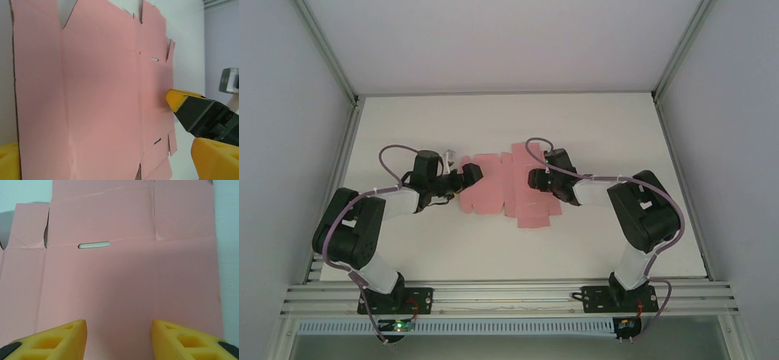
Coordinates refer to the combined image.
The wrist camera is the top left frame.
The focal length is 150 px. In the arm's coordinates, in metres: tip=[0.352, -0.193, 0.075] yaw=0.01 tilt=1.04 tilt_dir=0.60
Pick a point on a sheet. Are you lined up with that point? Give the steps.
Sheet: at (93, 93)
Going straight down, the gripper lands at: (67, 131)
Gap right in the image ≈ 0.031 m
Gap up in the image ≈ 0.034 m
Image right, in the arm's axes = (cos(yaw), sin(yaw)) = (cos(0.01), sin(0.01)) = (1.000, 0.010)
Image up, in the arm's axes = (-sin(yaw), cos(yaw)) = (-0.010, 1.000)
Move = gap right × image right + gap up × image up = 0.031 × (1.000, 0.010) + 0.034 × (-0.010, 1.000) = (0.031, 0.034) m
Goal = tip + move = (0.352, -0.193) + (0.031, 0.034) = (0.383, -0.159) m
Length of the move = √(0.031² + 0.034²) = 0.046 m
Lined up (within 0.02 m)? 0.046 ≥ 0.02, so no
